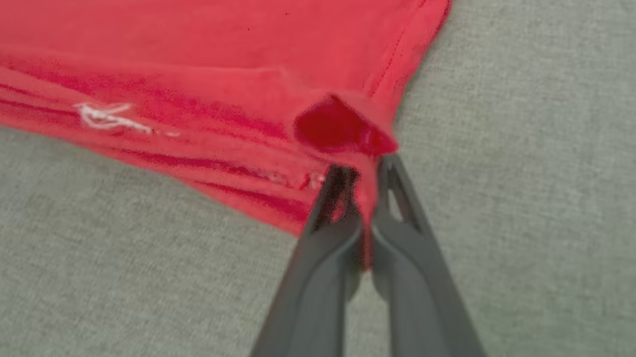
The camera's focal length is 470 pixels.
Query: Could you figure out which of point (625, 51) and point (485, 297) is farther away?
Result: Point (625, 51).
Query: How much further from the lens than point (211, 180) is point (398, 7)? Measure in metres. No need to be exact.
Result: Approximately 0.03m.
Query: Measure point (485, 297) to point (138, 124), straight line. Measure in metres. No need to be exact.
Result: Approximately 0.14m.
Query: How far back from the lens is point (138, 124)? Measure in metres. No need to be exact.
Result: Approximately 0.18m.
